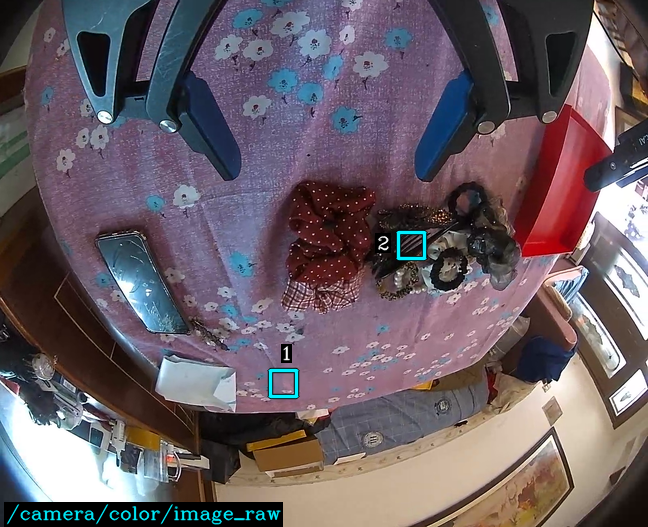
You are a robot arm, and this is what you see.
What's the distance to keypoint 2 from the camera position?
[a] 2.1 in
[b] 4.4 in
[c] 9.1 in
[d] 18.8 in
c
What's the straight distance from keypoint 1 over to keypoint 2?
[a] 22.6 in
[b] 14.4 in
b
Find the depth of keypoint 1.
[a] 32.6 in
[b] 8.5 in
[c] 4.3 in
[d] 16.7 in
d
